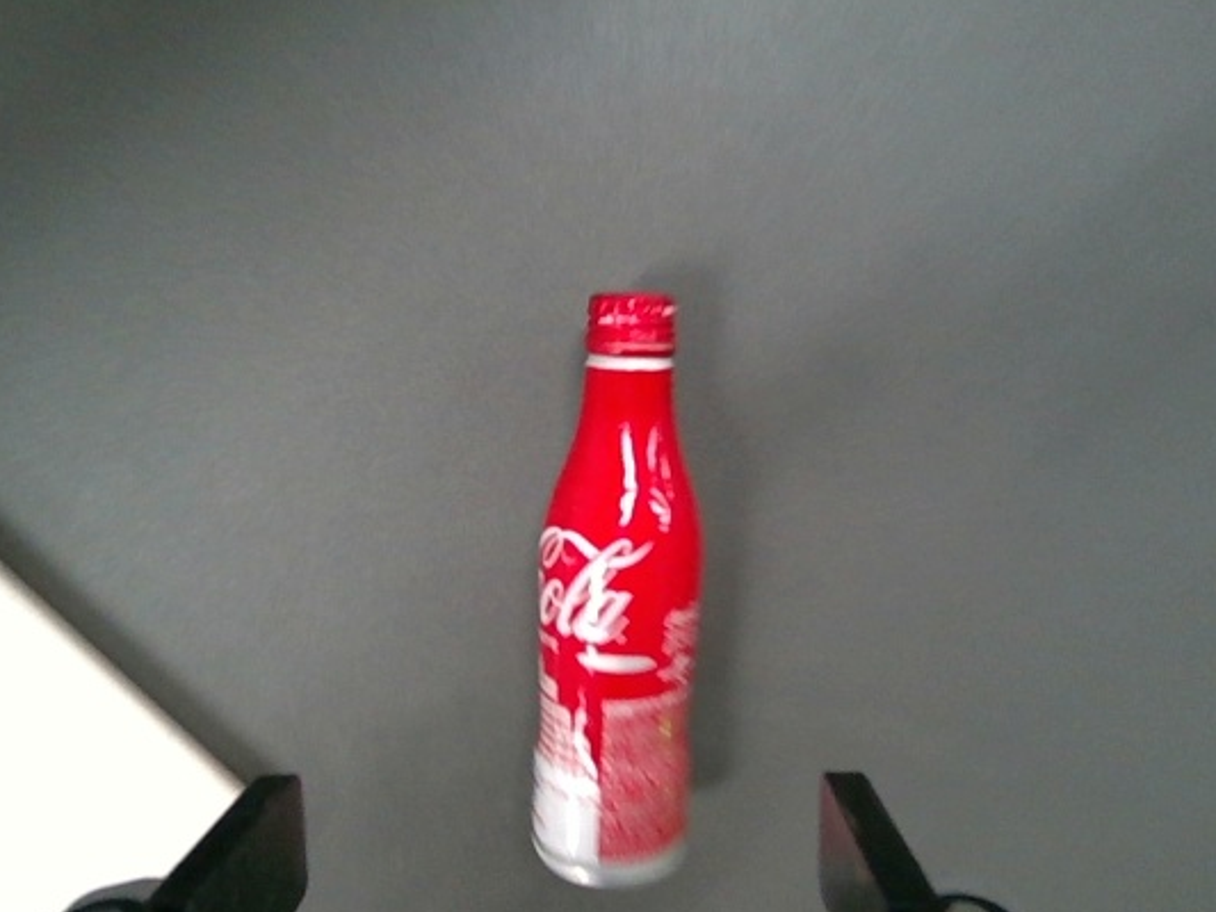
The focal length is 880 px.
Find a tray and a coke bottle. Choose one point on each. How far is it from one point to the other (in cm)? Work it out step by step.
Tray: pixel (5, 719), depth ≈ 30.6 cm
Coke bottle: pixel (614, 603), depth ≈ 24.5 cm
Difference in the image plane ≈ 21.9 cm
Depth difference = 30.6 - 24.5 = 6.1 cm
Total distance = √(difference in the image plane² + depth difference²) = √(21.9² + 6.1²) = 22.7 cm
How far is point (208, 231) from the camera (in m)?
0.28
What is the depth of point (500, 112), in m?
0.28
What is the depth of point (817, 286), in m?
0.29
